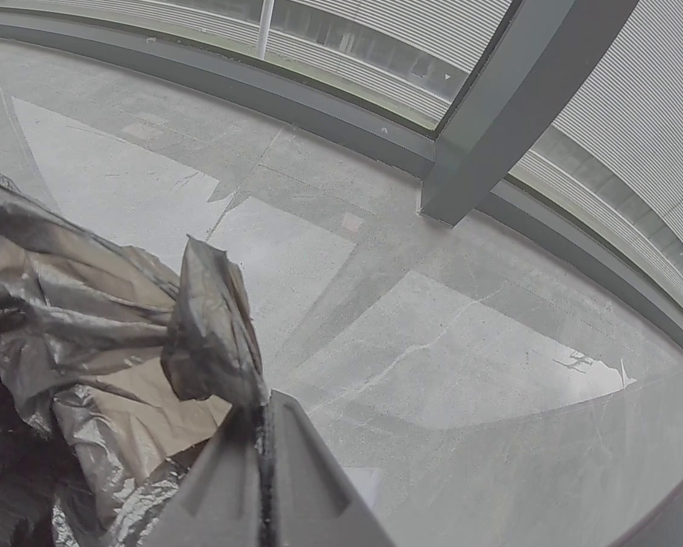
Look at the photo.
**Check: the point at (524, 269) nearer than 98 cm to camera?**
yes

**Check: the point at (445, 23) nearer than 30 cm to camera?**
no

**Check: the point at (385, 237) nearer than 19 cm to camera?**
no

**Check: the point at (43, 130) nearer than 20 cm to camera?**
no

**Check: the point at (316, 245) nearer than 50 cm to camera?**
yes

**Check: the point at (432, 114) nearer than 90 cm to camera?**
yes

